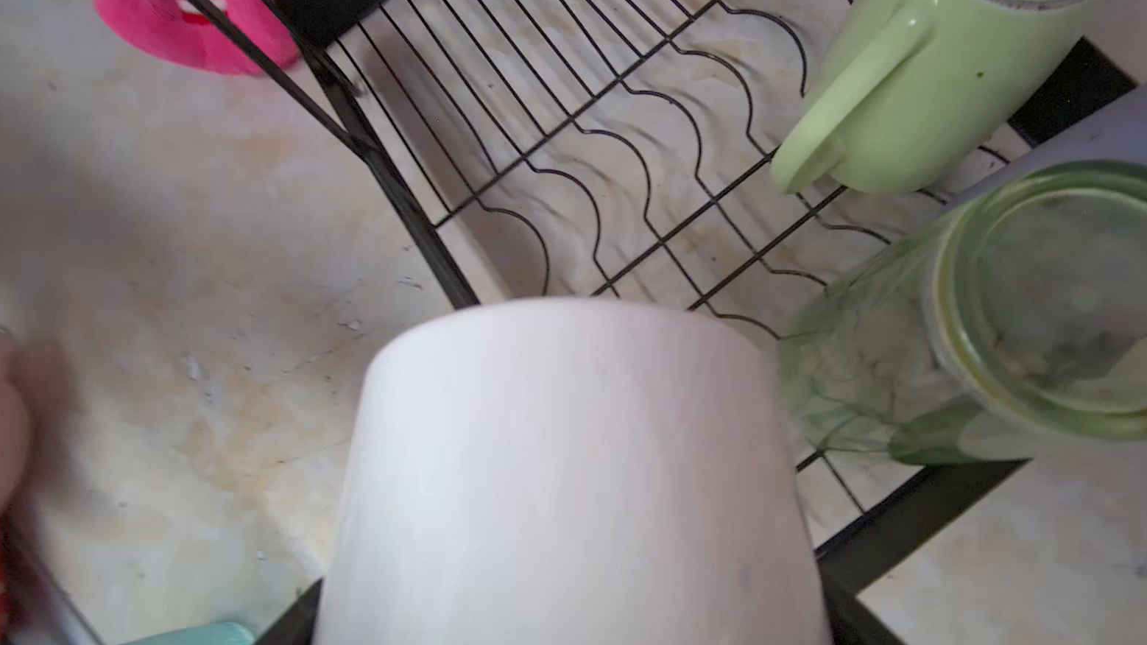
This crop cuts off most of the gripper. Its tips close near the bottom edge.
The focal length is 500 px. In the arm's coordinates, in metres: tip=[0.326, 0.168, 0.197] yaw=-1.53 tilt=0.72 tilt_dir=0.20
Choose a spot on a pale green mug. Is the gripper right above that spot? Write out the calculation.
Pale green mug: pixel (968, 15)
Going straight down, the gripper lands at: (616, 521)
Gap right in the picture: about 0.132 m
Gap up in the picture: about 0.171 m
Picture right, in the arm's axes = (cos(yaw), sin(yaw)) = (cos(-1.53), sin(-1.53)) = (0.041, -0.999)
Picture up, in the arm's axes = (-sin(yaw), cos(yaw)) = (0.999, 0.041)
Move = gap right * picture right + gap up * picture up = 0.132 * (0.041, -0.999) + 0.171 * (0.999, 0.041) = (0.176, -0.125) m
Target = tip + move = (0.326, 0.168) + (0.176, -0.125) = (0.502, 0.043) m
Distance to move = sqrt(0.176^2 + (-0.125)^2) = 0.216 m
Lined up (within 0.02 m)? 0.216 >= 0.02, so no
